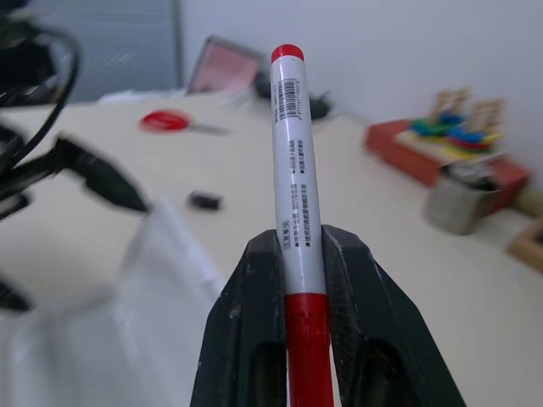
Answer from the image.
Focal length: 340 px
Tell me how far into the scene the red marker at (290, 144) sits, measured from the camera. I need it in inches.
4.3 in.
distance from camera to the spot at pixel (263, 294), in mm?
68 mm.
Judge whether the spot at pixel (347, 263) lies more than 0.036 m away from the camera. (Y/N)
Y.
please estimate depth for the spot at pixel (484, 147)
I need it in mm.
497 mm.
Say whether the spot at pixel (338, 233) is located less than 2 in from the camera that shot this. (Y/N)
N.
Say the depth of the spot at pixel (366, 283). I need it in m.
0.069 m.
